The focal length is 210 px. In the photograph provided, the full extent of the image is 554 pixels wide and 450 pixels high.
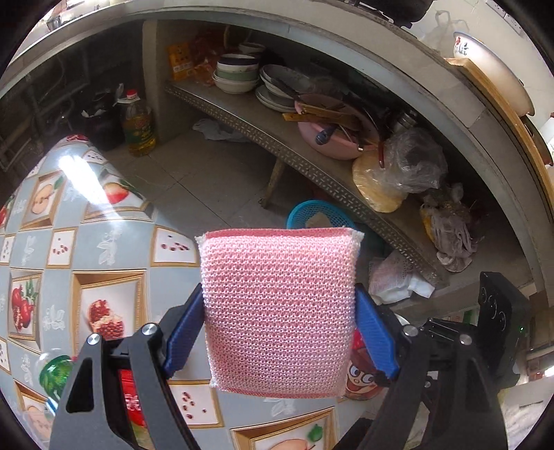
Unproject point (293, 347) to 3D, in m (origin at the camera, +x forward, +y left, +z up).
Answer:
(0.098, -0.009, -0.058)

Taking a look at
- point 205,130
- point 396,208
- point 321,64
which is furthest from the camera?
point 205,130

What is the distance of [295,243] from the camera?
0.107 meters

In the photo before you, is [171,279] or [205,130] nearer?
[171,279]

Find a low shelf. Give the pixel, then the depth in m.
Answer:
(312,166), 0.557 m

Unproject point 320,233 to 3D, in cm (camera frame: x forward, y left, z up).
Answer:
(11.3, -2.3, 0.0)

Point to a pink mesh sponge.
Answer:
[279,308]

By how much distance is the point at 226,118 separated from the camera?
1.970 ft

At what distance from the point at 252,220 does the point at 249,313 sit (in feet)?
2.458

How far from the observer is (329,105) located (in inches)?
22.17

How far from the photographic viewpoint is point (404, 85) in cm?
24.5

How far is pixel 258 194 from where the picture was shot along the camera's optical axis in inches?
35.46

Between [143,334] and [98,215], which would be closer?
[143,334]

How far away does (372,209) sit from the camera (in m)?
0.533

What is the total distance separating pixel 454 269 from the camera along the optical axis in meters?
0.501

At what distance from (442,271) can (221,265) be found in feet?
2.265

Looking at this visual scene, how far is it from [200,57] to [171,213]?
0.668m

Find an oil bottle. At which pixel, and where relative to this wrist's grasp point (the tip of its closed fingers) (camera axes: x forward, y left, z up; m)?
(138, 127), offset (0.572, 0.605, 0.496)

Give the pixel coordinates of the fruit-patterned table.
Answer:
(104, 249)

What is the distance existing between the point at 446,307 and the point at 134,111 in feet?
4.656

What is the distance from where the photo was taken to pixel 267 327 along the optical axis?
0.099 m
